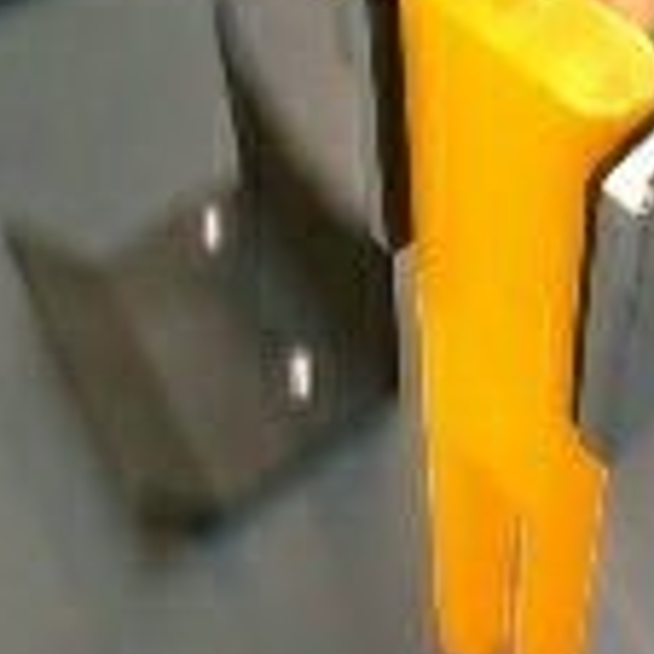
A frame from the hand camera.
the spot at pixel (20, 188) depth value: 45 cm
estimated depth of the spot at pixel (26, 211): 44 cm
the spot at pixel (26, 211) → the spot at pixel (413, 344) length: 19 cm
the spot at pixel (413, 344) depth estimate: 38 cm
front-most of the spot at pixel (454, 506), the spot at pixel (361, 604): the spot at pixel (454, 506)
